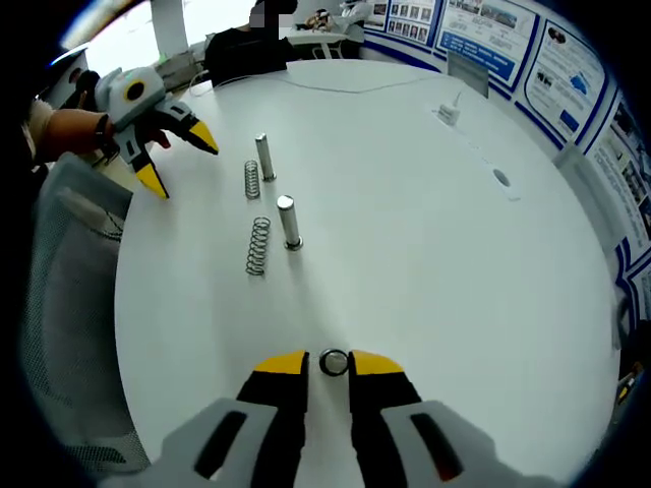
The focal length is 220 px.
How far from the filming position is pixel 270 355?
0.146 metres

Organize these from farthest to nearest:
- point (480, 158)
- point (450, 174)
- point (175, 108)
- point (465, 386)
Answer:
point (480, 158) > point (450, 174) > point (175, 108) > point (465, 386)

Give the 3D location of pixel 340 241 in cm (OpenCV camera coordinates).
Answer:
(1.0, -0.9, 19.3)

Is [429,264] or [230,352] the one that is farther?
[429,264]

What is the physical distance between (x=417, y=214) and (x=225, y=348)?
22.3 cm

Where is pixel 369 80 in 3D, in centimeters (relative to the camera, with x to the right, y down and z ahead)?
(10.3, -43.9, 41.7)

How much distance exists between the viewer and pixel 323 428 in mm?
120

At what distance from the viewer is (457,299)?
17.2cm

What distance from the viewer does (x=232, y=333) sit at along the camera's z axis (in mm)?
150

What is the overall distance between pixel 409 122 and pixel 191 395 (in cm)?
47.5

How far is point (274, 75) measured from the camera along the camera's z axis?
42.5cm

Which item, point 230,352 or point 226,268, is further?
point 226,268

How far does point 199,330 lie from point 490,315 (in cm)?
27.2

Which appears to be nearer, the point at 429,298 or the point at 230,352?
the point at 230,352

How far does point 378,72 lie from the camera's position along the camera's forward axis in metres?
0.474

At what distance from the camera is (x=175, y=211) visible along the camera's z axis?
20.2cm

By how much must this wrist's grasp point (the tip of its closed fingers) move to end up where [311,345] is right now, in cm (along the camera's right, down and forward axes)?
(-1.8, 0.9, 2.6)

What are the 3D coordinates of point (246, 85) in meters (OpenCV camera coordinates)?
(-0.208, -0.416, 0.390)

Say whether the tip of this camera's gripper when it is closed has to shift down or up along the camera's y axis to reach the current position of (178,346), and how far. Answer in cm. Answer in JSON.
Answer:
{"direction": "down", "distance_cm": 2.1}

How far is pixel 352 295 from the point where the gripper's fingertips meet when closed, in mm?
54

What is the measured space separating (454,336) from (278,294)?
0.517ft

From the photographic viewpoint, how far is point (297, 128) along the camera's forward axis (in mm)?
279

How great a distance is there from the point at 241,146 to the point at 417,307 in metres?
0.291

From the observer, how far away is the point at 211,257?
7.06 inches

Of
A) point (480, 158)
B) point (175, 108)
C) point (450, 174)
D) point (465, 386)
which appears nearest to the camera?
point (465, 386)

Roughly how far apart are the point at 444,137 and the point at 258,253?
0.354m

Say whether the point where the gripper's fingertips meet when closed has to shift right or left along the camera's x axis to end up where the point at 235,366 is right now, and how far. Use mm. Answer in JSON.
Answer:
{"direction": "left", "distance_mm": 77}
